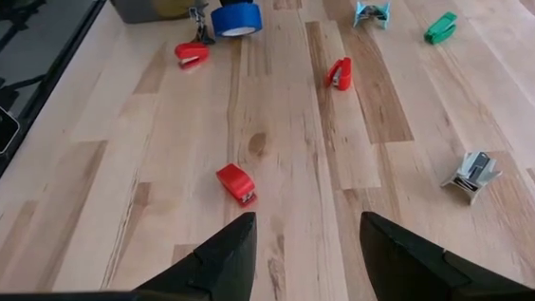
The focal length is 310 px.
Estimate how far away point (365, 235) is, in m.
0.100
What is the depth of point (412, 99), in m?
0.332
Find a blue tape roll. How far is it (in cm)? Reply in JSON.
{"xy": [236, 18], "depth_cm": 37.0}
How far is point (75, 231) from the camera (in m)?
0.257
